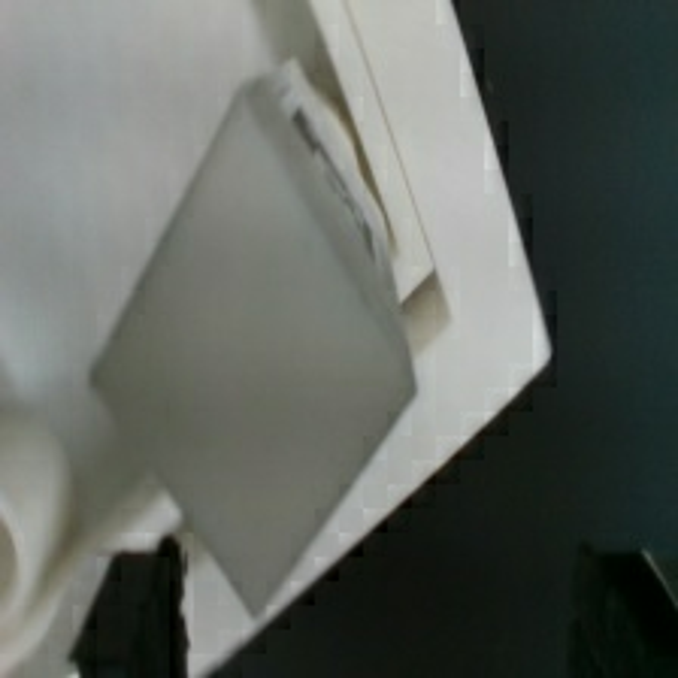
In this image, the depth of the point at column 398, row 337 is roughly 6.5 centimeters.
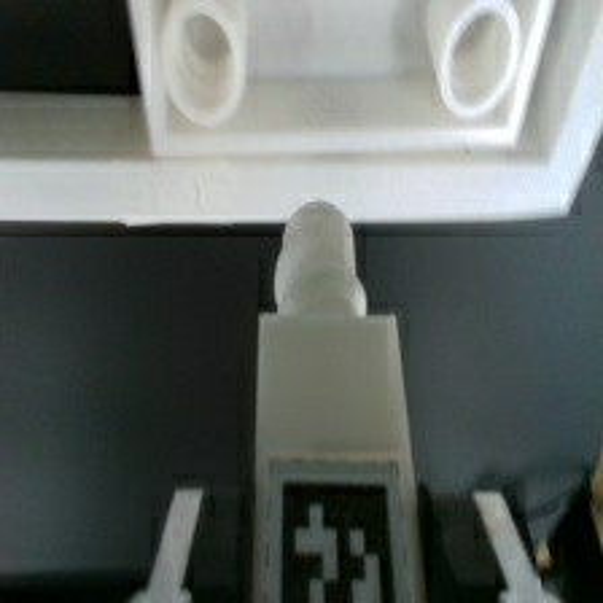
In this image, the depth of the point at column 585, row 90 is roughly 18.7 centimeters.
